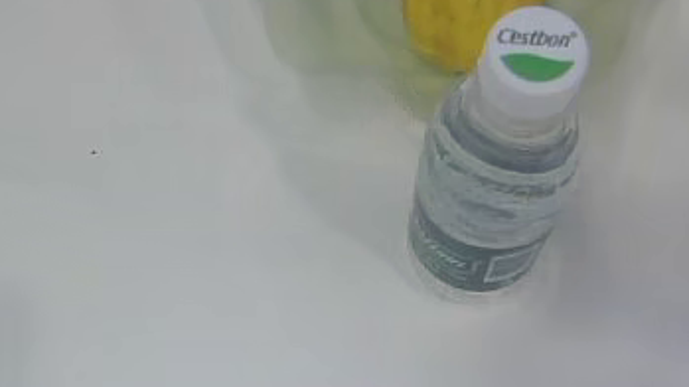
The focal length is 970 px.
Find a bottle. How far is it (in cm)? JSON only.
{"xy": [502, 137], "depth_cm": 31.2}
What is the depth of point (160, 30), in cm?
50.0
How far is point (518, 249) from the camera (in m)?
0.38
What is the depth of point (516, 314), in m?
0.45
